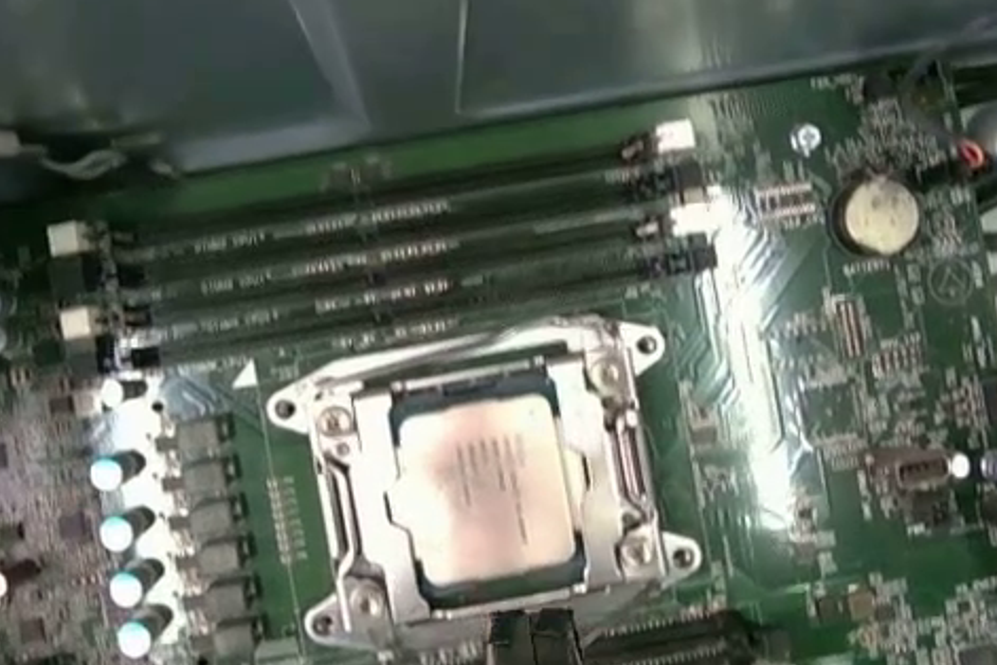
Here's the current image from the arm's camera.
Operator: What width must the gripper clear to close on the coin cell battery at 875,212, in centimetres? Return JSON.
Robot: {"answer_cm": 2.4}
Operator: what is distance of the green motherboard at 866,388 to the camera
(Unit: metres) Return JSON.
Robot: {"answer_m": 0.224}
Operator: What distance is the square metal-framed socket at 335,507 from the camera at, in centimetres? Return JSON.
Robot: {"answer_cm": 21.3}
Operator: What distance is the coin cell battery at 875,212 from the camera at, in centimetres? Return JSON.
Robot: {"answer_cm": 21.9}
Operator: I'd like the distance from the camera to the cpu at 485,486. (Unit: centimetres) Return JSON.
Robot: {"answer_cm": 21.1}
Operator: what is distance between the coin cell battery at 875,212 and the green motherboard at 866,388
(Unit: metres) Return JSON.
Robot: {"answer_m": 0.047}
